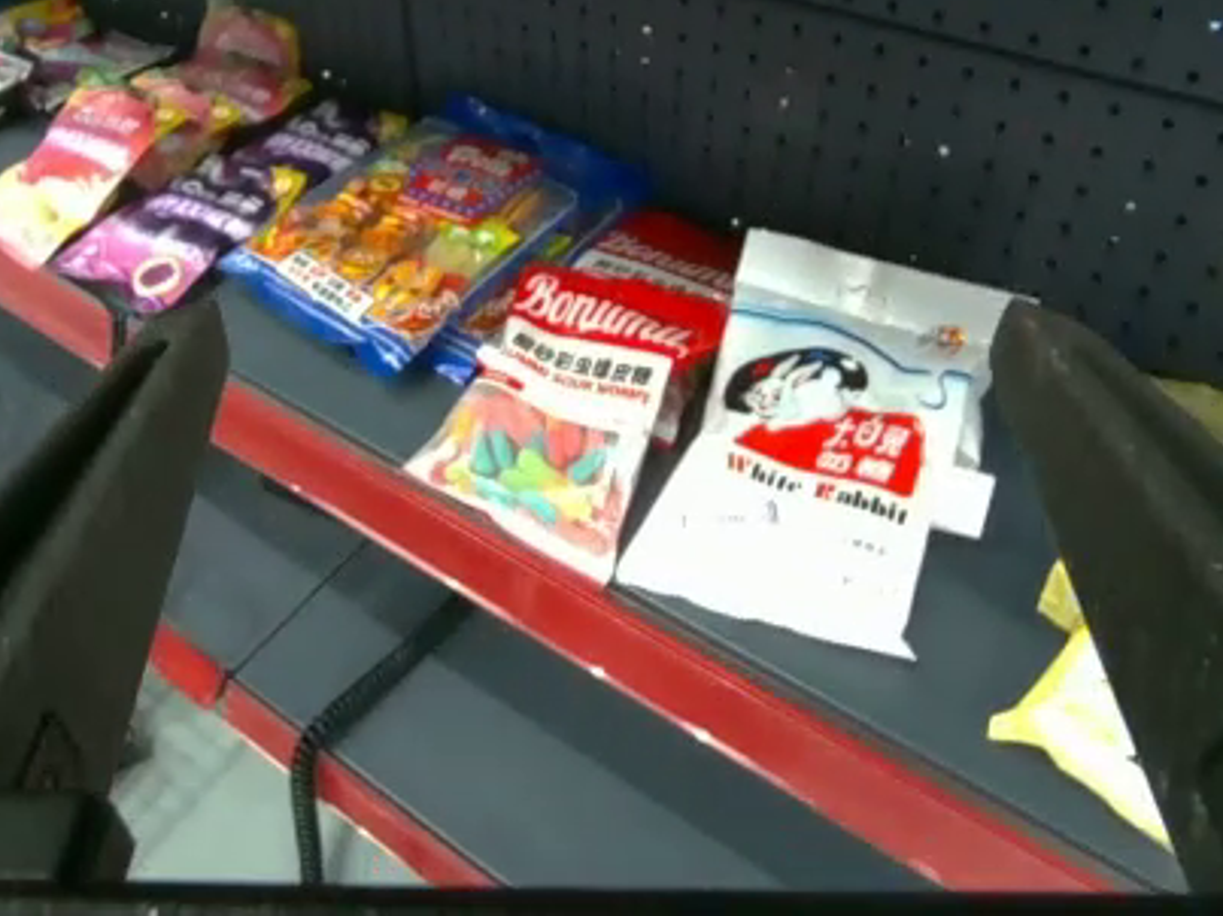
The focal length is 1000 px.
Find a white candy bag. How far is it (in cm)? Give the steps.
Pixel: (784, 535)
Edges: (707, 404), (953, 481)
Size in pixels = √((953 − 707)² + (481 − 404)²) = 258 px
True size ≈ 12.5 cm
Distance = focal length × true size / size in pixels = 1000 × 12.5 / 258 = 48.4 cm
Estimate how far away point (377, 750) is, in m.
0.85
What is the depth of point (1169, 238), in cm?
52.9
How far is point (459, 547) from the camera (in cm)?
52.9
